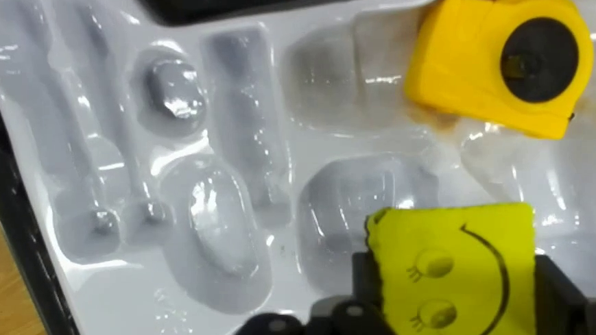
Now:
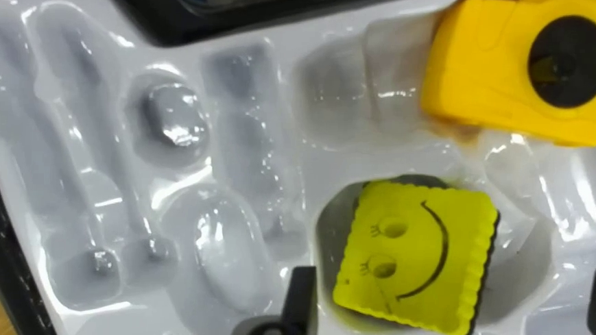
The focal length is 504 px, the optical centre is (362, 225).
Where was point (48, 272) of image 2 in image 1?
[54, 228]
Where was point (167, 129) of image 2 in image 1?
[168, 102]
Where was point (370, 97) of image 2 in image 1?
[358, 82]
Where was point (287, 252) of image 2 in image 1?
[273, 221]
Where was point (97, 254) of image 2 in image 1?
[99, 214]
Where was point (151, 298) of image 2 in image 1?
[148, 257]
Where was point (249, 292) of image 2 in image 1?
[237, 257]
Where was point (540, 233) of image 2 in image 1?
hidden
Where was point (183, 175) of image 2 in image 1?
[181, 145]
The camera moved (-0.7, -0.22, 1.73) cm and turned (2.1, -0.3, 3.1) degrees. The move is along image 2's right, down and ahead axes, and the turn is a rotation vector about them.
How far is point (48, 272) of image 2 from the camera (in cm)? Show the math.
Same point in image 1: (54, 228)
Lens distortion: small
Corrected for the turn = (54, 228) rotated by (-2.1, 0.3, -3.1) degrees = (58, 263)
Shift in x = 58 - 48 = 10 px
Pixels from centre = 58 - 362 = -304 px
Depth = (focal length · move right - pixels from centre · move ahead) / shift = (504 · (-0.7) - (-304) · 1.73) / 10 = (-352.8 - (-525.92)) / 10 = 173.12 / 10 = 17.3 cm
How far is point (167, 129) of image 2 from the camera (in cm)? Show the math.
Same point in image 1: (168, 102)
Lens distortion: small
Corrected for the turn = (168, 102) rotated by (-2.1, 0.3, -3.1) degrees = (167, 132)
Shift in y = 132 - 129 = 3 px, too small to triangulate
Depth ≈ 17.3 cm
